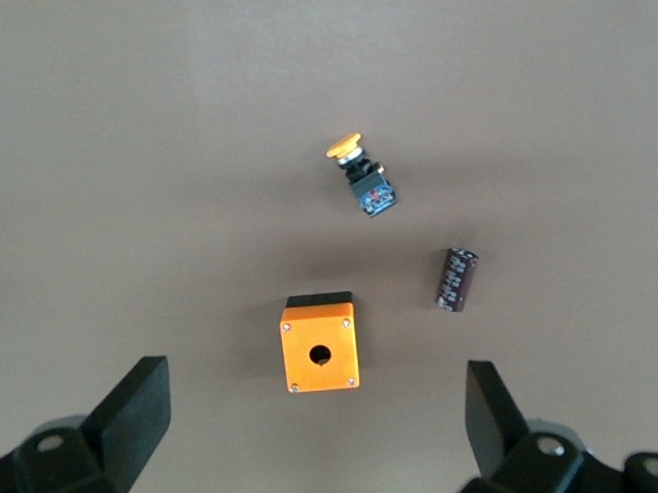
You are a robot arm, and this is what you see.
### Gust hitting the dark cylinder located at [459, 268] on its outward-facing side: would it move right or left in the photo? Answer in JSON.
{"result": "left"}

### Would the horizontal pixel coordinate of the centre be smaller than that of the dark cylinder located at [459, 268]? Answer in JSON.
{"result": "yes"}

